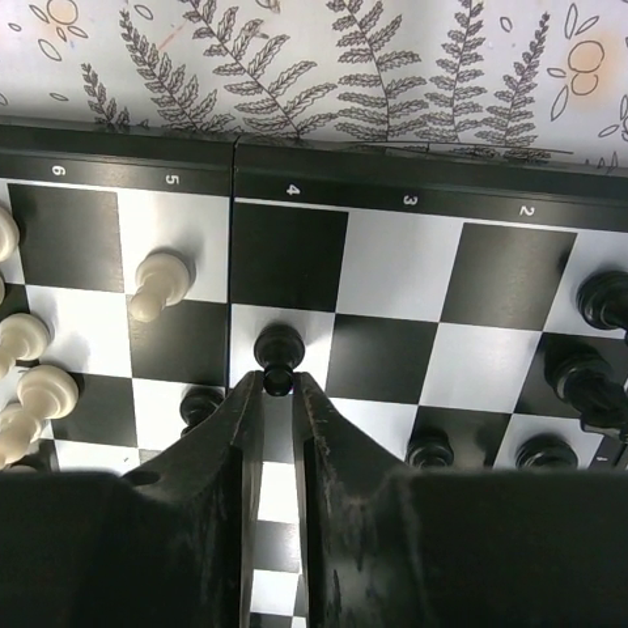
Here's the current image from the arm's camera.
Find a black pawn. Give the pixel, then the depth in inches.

(279, 348), 6.1 inches

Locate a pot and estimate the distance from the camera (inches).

I don't see any pot in this image.

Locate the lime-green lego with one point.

I can't spot any lime-green lego.

